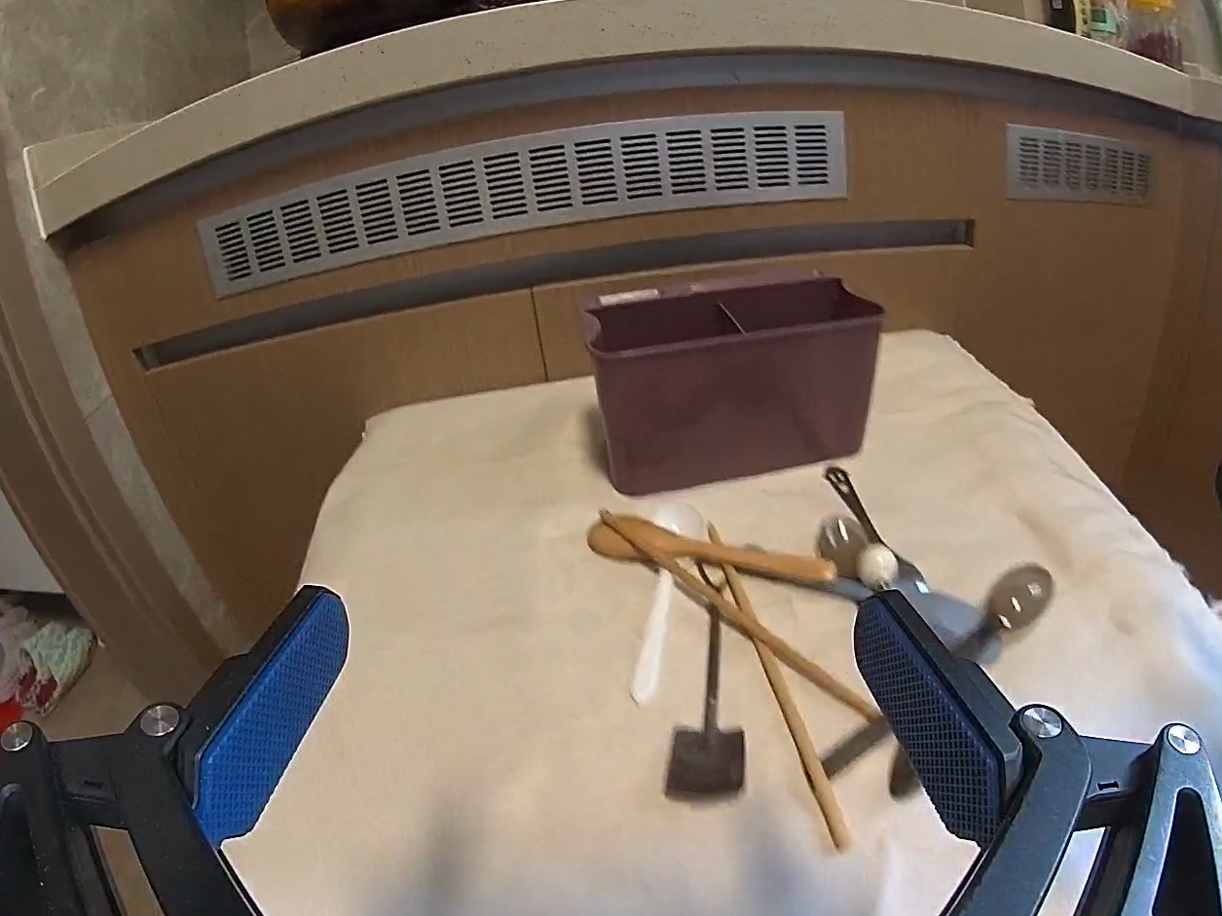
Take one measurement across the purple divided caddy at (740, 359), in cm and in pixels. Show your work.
Real span ≈ 13.3 cm
Opposite edges: (726, 279), (761, 472)
Apparent span = √((761 - 726)² + (472 - 279)²) = 196 px
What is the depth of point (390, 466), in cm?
45.6
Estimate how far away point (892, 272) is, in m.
0.520
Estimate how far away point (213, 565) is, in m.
0.652
